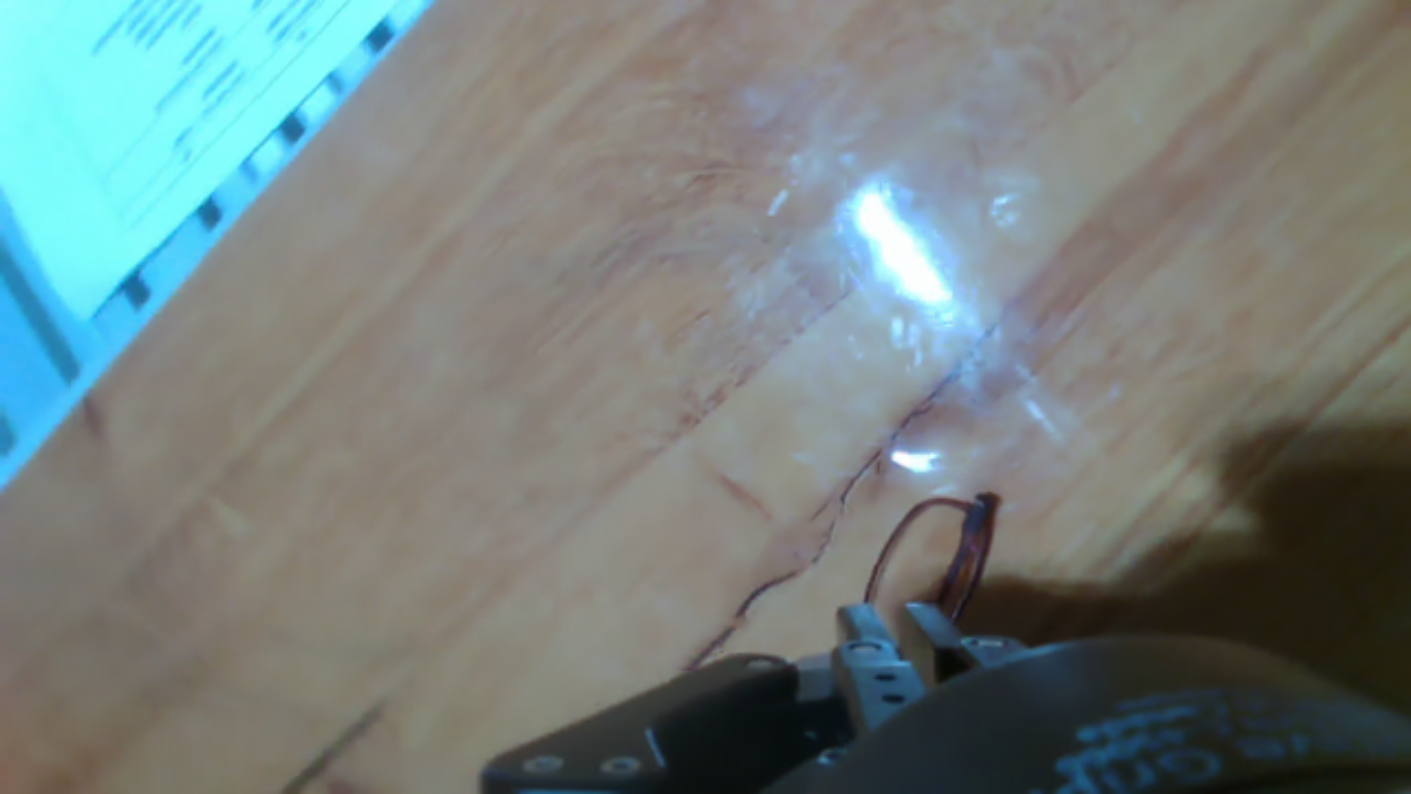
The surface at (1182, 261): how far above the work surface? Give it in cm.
Its height is 0.0 cm.
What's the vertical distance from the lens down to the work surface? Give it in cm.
It's 29.5 cm up.
